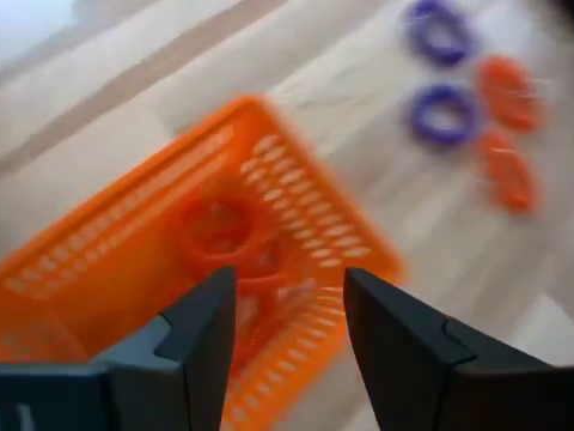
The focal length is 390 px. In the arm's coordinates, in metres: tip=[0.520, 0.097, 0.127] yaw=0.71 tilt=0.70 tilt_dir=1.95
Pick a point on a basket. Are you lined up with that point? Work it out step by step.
Basket: at (189, 275)
Spot straight below the gripper: (228, 313)
Error right in the image ≈ -0.023 m
Error up in the image ≈ 0.018 m
Image right, in the arm's axes = (cos(yaw), sin(yaw)) = (cos(0.71), sin(0.71)) = (0.758, 0.652)
Image up, in the arm's axes = (-sin(yaw), cos(yaw)) = (-0.652, 0.758)
Move = error right · image right + error up · image up = -0.023 · (0.758, 0.652) + 0.018 · (-0.652, 0.758) = (-0.029, -0.001) m
New position = tip + move = (0.520, 0.097) + (-0.029, -0.001) = (0.491, 0.096) m
Length of the move = √((-0.029)² + (-0.001)²) = 0.029 m
Lined up (within 0.02 m)? 0.029 ≥ 0.02, so no
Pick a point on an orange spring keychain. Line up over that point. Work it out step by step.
Orange spring keychain: at (225, 234)
Spot straight below the gripper: (228, 313)
Error right in the image ≈ -0.006 m
Error up in the image ≈ 0.039 m
Image right, in the arm's axes = (cos(yaw), sin(yaw)) = (cos(0.71), sin(0.71)) = (0.758, 0.652)
Image up, in the arm's axes = (-sin(yaw), cos(yaw)) = (-0.652, 0.758)
Move = error right · image right + error up · image up = -0.006 · (0.758, 0.652) + 0.039 · (-0.652, 0.758) = (-0.030, 0.026) m
New position = tip + move = (0.520, 0.097) + (-0.030, 0.026) = (0.490, 0.123) m
Length of the move = √((-0.030)² + 0.026²) = 0.040 m
Already lined up (within 0.02 m)? 0.040 ≥ 0.02, so no
